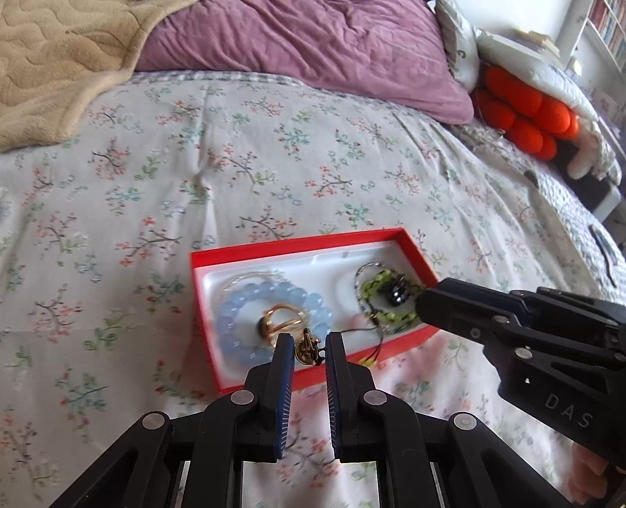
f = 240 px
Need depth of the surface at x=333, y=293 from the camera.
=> It's 210 mm away.
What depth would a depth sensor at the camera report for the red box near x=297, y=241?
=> Close to 206 mm.
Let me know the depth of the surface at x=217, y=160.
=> Somewhere near 294 mm.
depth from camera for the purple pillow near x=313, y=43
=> Looks like 455 mm.
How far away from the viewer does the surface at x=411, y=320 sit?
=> Its depth is about 207 mm.
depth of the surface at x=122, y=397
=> 144 mm or so.
